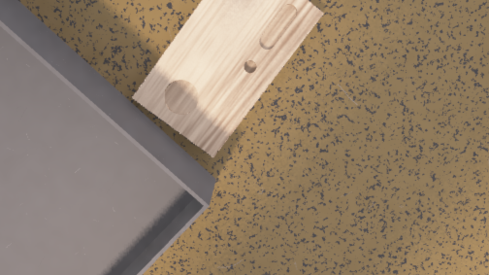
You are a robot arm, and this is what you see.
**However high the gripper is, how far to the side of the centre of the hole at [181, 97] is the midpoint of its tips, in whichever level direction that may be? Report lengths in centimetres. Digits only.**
6.3

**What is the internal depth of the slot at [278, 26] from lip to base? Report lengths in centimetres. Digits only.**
0.3

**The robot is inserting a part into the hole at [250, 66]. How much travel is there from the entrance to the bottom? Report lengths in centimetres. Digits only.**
0.6

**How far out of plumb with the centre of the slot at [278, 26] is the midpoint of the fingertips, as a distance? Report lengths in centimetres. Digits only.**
9.3

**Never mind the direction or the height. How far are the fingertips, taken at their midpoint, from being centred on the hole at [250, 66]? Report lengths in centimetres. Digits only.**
6.7

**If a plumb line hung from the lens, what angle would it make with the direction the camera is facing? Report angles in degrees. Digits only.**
9

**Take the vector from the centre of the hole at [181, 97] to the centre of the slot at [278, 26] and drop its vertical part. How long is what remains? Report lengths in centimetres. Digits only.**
7.4

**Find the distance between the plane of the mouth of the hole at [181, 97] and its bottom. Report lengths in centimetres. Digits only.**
0.4

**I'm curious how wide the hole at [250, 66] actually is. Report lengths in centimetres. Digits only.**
0.8

